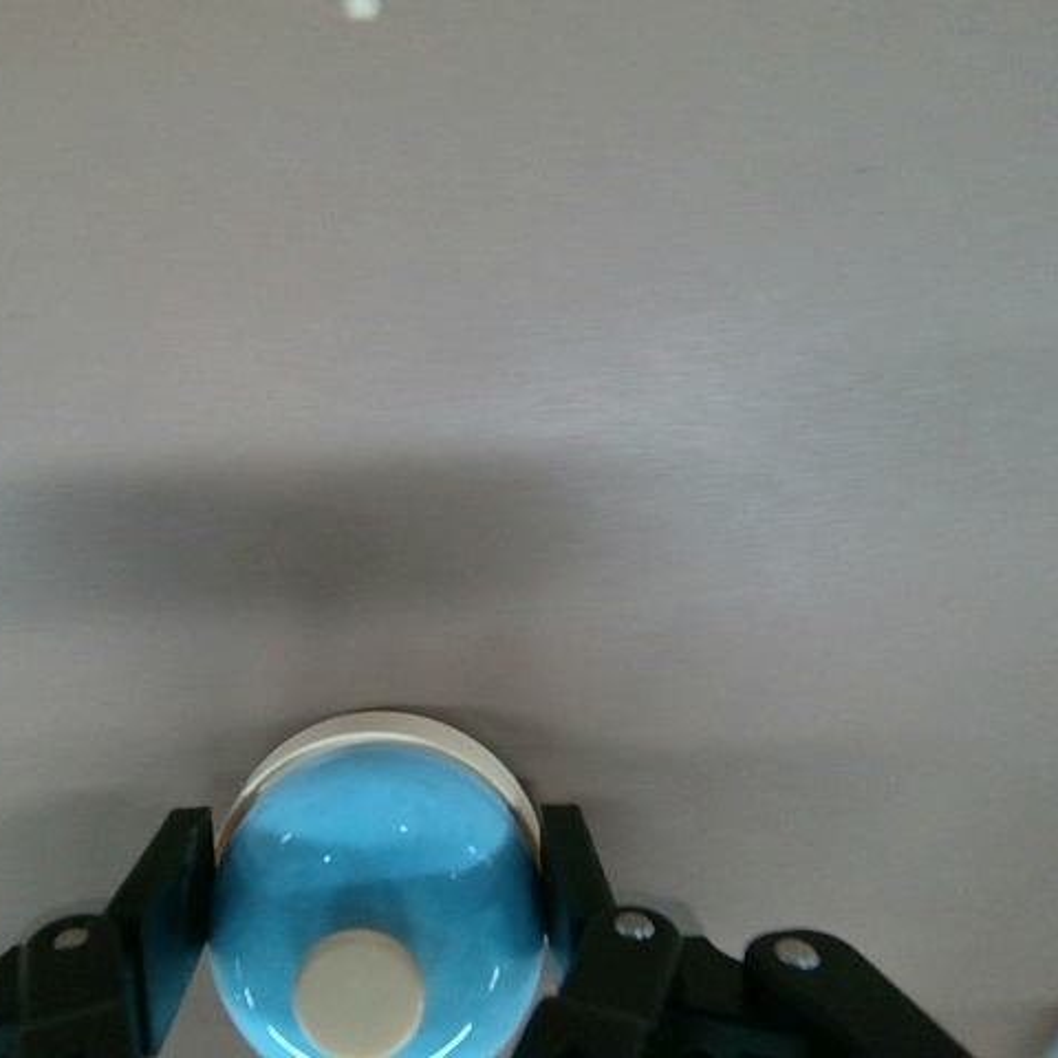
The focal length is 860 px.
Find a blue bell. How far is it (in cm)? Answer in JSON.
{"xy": [375, 913], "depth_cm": 12.7}
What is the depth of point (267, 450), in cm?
16.4
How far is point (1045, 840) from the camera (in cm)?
15.8
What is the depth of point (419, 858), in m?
0.130
